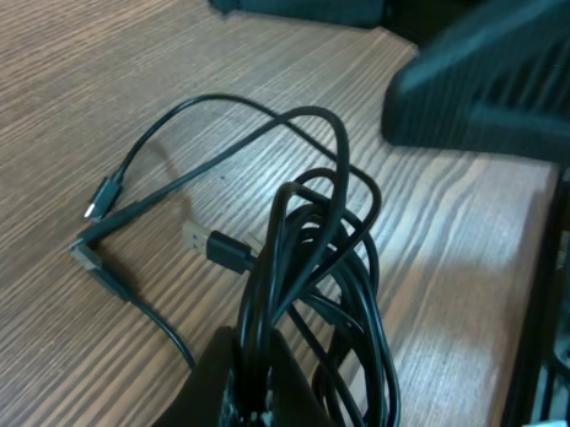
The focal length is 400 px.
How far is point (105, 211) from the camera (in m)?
0.203
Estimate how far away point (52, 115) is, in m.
0.213
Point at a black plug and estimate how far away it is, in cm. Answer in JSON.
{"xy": [109, 189], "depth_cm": 20.7}
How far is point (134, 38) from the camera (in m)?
0.254
